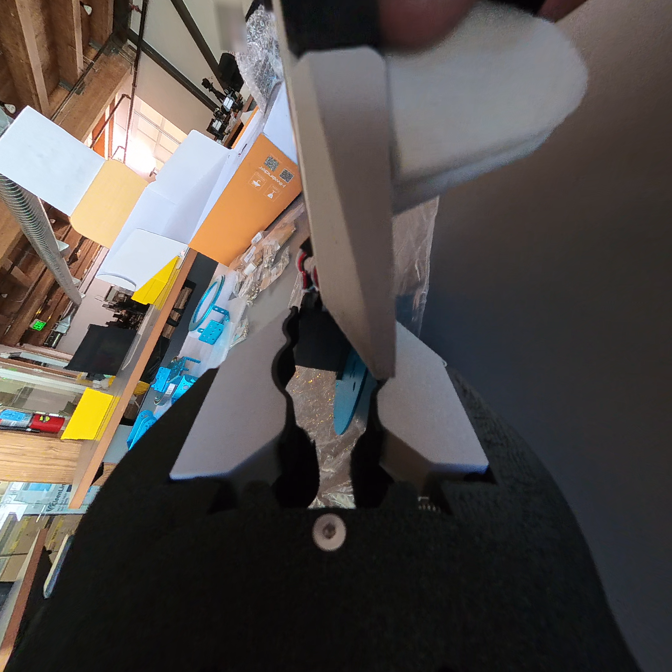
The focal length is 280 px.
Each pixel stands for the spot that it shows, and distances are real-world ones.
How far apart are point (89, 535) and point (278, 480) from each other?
0.475 feet

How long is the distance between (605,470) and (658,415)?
0.93 inches

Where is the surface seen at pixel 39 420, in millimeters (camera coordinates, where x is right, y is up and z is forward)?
(-2022, -576, 1922)

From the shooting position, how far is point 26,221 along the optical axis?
14.937ft

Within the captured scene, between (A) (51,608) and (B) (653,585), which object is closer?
(A) (51,608)

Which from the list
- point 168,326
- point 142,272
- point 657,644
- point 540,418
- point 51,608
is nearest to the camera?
point 51,608

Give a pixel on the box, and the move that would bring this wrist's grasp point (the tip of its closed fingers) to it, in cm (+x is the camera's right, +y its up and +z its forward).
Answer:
[247, 196], offset (-13.7, 20.2, 28.5)

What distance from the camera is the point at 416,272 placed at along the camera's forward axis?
190 millimetres

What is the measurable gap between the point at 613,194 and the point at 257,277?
0.387 meters

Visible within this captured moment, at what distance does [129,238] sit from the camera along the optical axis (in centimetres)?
54.2

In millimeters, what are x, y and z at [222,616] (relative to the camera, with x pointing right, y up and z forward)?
(-16, -40, 41)

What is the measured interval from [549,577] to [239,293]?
434 mm

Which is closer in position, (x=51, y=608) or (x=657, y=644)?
(x=51, y=608)

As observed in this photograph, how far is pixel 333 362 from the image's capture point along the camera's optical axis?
173mm

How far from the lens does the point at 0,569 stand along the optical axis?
272.9cm

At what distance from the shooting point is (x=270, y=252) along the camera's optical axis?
0.403m

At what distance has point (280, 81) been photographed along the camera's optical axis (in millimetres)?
471

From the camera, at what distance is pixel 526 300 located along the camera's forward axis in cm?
13.2
